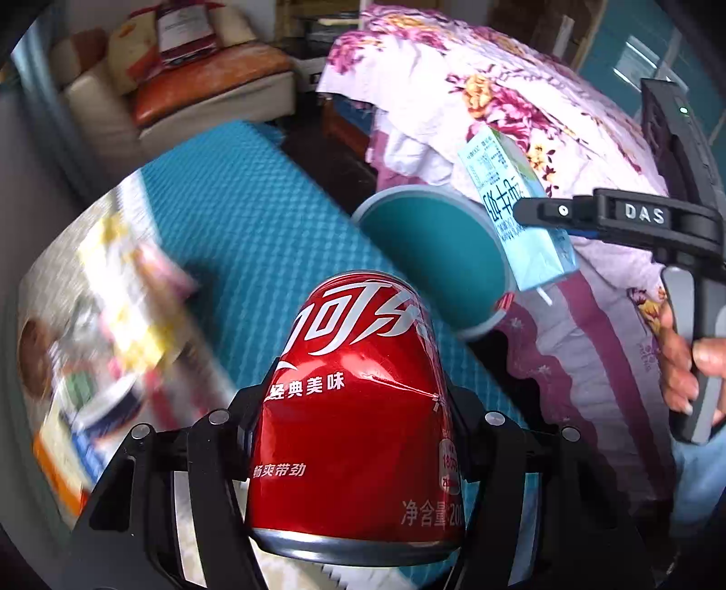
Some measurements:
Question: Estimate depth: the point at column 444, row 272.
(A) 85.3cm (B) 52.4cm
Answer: (B) 52.4cm

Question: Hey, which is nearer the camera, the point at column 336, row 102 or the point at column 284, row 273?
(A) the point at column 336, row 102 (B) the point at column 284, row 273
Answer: (B) the point at column 284, row 273

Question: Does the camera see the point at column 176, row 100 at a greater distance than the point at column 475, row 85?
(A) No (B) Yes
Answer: (B) Yes

